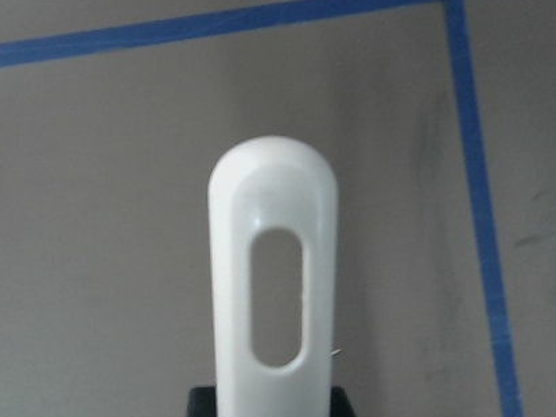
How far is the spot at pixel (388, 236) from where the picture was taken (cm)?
28.6 centimetres
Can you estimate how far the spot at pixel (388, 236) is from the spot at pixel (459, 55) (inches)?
3.5 inches
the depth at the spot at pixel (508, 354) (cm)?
29.7 centimetres
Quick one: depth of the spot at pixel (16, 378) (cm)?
25.8 centimetres
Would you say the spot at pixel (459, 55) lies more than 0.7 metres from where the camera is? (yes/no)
no
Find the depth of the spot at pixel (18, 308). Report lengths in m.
0.258 metres
